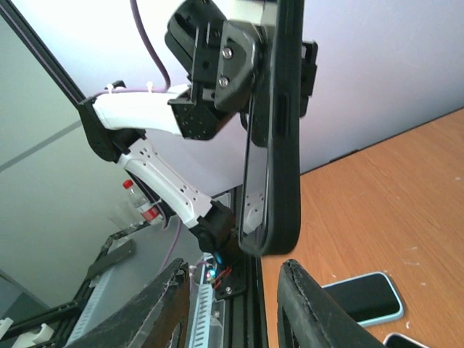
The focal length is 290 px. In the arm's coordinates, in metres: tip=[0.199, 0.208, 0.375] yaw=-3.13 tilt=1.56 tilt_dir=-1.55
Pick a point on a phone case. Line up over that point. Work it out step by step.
Phone case: at (396, 315)
Spot straight below the gripper: below the image
Error right in the image ≈ 0.077 m
Error up in the image ≈ 0.183 m
Image right, in the arm's axes = (cos(yaw), sin(yaw)) = (cos(-3.13), sin(-3.13)) = (-1.000, -0.012)
Image up, in the arm's axes = (-sin(yaw), cos(yaw)) = (0.012, -1.000)
Move = error right × image right + error up × image up = 0.077 × (-1.000, -0.012) + 0.183 × (0.012, -1.000) = (-0.075, -0.184) m
New position = tip + move = (0.199, 0.208) + (-0.075, -0.184) = (0.124, 0.024) m
Distance to move = √((-0.075)² + (-0.184)²) = 0.199 m
Lined up before the move (within 0.02 m)? 0.199 ≥ 0.02, so no
